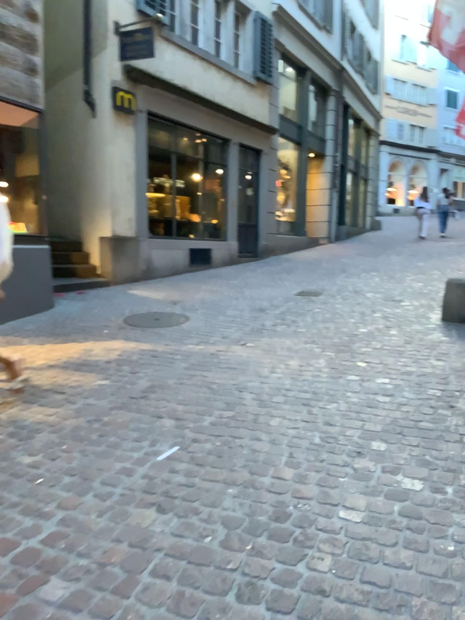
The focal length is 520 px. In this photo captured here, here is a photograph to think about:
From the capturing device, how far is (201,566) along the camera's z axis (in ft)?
5.66

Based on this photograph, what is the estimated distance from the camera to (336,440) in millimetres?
2604

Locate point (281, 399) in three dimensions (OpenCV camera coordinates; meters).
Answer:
(0.30, 0.59, 3.19)

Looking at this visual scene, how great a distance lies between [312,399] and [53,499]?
1.60 meters

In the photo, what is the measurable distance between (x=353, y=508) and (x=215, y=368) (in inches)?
77.4

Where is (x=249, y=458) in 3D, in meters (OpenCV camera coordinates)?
(0.09, 0.73, 2.47)

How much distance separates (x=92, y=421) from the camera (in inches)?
117

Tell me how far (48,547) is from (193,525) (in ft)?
1.71

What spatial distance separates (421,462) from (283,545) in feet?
2.80

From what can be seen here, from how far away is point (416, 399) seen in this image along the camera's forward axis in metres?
3.04

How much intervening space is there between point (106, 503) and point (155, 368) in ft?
6.02

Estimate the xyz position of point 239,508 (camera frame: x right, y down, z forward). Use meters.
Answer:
(0.03, 0.81, 2.06)

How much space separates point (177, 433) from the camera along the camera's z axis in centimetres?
277

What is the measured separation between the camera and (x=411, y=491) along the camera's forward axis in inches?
83.2

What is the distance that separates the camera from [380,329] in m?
4.70

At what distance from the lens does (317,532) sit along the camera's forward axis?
1881 mm

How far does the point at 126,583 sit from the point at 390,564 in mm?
859

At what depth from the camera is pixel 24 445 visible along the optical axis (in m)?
2.68
